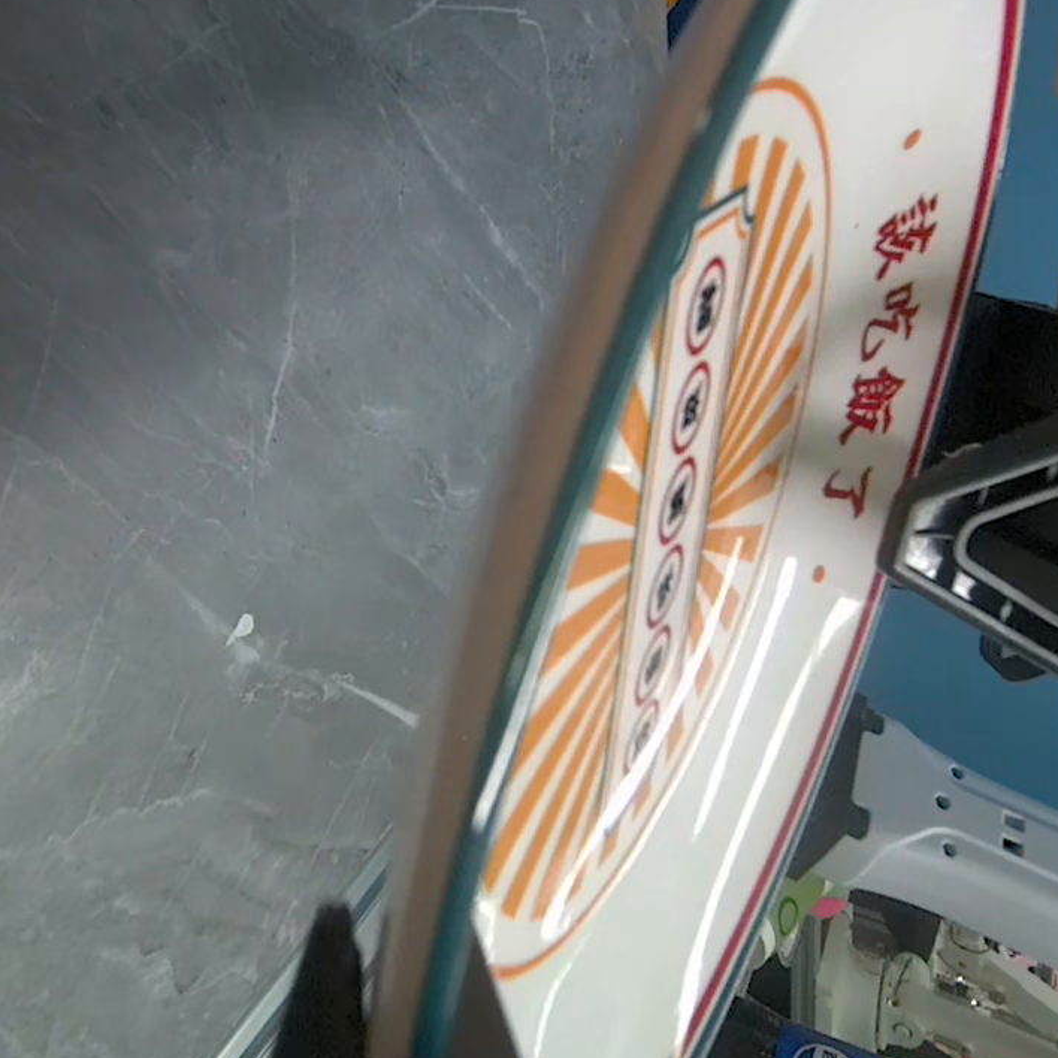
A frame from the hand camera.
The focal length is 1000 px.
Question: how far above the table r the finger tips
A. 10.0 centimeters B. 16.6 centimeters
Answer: B

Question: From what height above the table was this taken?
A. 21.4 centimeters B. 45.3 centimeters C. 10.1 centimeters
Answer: A

